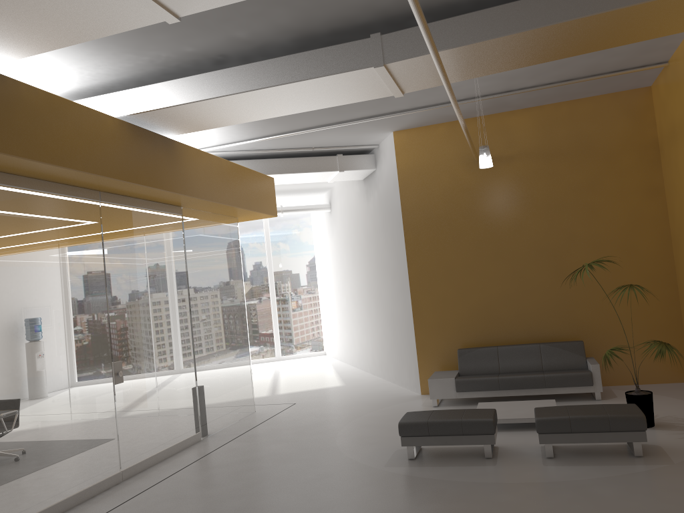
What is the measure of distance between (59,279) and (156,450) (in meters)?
2.54

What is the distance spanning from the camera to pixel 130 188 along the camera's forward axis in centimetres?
680

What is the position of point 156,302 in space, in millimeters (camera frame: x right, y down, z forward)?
(-2382, 597, 7614)

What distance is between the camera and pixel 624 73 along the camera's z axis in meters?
8.14

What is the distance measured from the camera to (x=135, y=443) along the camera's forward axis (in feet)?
22.7

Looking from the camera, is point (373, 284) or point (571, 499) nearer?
point (571, 499)

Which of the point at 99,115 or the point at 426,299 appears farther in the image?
the point at 426,299

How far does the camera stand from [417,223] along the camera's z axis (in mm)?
10028

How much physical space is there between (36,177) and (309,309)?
486 inches

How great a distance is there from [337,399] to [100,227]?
5238 mm

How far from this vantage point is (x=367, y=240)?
12.3 m

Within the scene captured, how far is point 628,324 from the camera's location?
29.7 ft

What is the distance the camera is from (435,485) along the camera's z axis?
5.45 m

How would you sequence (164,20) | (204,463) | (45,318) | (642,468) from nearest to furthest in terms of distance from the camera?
(164,20) → (642,468) → (45,318) → (204,463)

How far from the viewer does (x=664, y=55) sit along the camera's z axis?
25.4ft

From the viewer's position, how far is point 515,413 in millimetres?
7295

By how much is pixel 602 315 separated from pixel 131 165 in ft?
23.4

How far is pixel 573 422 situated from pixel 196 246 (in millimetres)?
5549

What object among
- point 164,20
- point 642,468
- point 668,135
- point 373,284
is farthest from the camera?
point 373,284

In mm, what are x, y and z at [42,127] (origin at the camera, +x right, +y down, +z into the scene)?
(-2727, -1177, 5392)

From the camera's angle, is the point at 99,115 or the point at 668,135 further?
the point at 668,135

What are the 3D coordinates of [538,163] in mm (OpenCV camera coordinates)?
(3149, -1481, 9484)

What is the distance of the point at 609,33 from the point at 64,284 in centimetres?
597
